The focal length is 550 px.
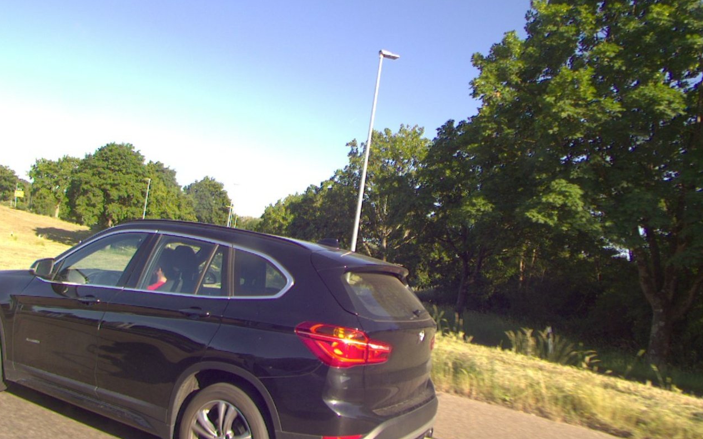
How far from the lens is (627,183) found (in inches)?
745

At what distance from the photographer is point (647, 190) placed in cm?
2189

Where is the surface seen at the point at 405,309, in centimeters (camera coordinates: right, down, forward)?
(28, 46, 290)

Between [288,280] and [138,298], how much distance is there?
1.45m

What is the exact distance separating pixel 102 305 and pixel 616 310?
3288 centimetres

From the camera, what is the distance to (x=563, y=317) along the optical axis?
37.9m

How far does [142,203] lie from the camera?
2724 inches

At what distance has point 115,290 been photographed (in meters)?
3.71

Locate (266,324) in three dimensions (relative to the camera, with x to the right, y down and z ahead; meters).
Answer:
(-0.49, 0.58, 3.07)

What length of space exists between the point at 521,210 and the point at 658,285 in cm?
714

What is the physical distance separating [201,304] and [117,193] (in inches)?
2776

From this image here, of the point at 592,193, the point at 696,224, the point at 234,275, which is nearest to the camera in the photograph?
the point at 234,275

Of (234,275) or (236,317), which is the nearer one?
(236,317)

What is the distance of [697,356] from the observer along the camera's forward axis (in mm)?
24813

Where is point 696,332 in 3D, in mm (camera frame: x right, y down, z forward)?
(14192, 4542, 23578)

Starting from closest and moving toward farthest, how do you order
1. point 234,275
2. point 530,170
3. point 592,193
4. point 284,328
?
point 284,328, point 234,275, point 592,193, point 530,170

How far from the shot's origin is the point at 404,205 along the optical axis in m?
29.5

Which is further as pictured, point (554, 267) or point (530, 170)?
point (554, 267)

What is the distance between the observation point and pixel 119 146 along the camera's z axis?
231 feet

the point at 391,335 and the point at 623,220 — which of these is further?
the point at 623,220

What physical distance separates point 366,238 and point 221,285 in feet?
140

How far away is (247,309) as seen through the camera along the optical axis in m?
3.27

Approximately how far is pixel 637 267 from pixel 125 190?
60.9 meters
